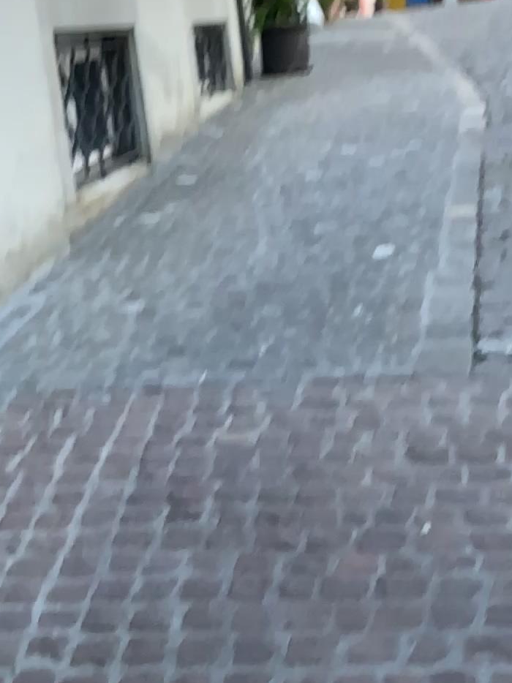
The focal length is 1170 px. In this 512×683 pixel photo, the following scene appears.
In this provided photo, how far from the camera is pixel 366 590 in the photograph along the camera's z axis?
2415 millimetres

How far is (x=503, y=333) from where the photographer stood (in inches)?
144

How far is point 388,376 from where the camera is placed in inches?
137

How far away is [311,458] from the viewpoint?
3011mm

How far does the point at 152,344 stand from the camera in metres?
4.02

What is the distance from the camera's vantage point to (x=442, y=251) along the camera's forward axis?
458 centimetres

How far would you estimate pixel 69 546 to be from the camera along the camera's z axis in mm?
2745

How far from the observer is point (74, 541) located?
277cm
